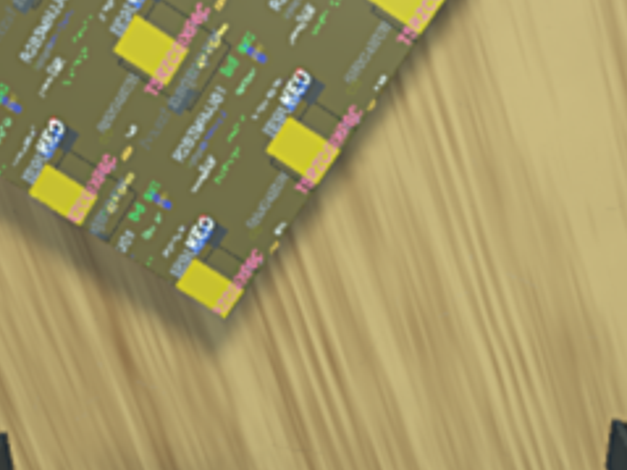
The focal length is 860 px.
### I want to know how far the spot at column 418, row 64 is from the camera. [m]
0.383

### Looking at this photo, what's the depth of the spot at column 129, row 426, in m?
0.439

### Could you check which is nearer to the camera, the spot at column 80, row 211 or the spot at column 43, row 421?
spot at column 80, row 211

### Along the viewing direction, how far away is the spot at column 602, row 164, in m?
0.393

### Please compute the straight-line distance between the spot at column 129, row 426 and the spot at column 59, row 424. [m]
0.036

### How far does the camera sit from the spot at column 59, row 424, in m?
0.440

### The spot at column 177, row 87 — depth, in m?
0.293

